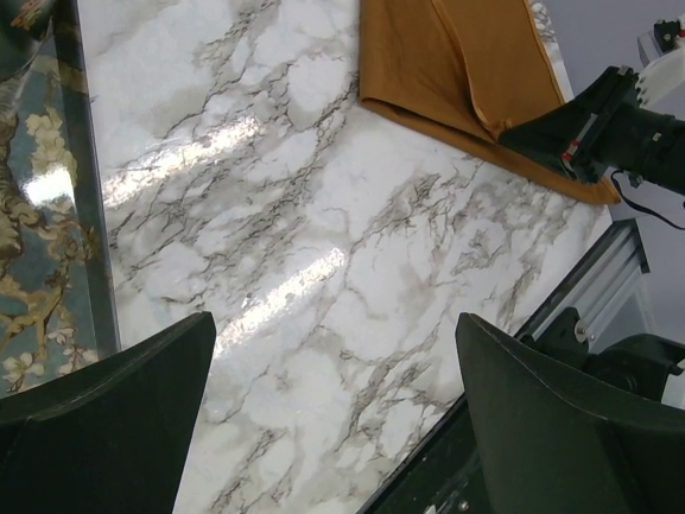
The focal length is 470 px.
Need depth of point <197, 457> from the camera. A rough figure will do. Write numbers in words. -> Thirty-two centimetres
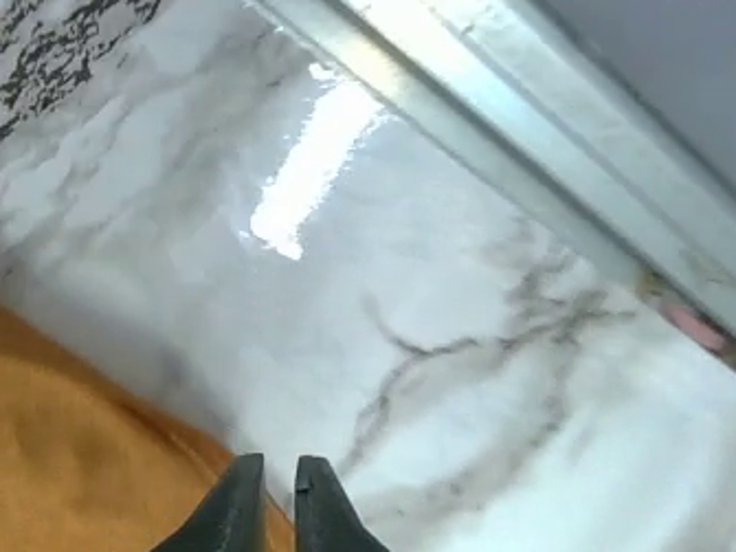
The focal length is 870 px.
Need depth of point <480, 192> from the camera. A rough figure will do. Write numbers in words. -> Seventeen centimetres
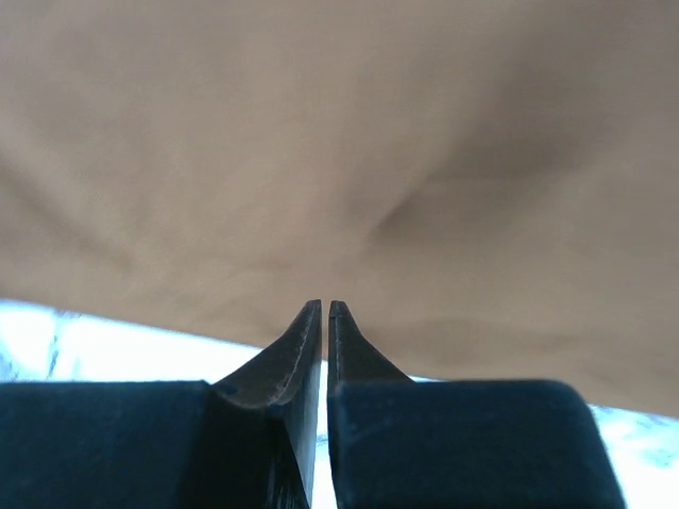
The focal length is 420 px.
Need depth of point <237, 140> from the camera. A rough figure will do. Write numbers in words. -> Seventeen centimetres
